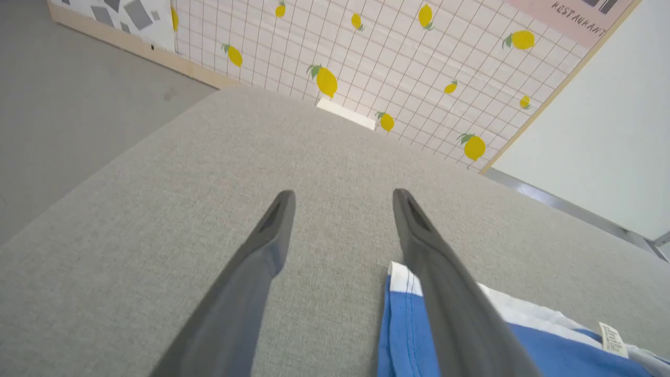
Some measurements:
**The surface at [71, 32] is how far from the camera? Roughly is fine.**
100 cm

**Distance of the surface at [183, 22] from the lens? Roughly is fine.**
88 cm

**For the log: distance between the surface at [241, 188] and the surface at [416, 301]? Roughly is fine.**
20 cm

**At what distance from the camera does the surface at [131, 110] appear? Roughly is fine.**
82 cm

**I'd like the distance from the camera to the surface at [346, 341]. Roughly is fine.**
20 cm

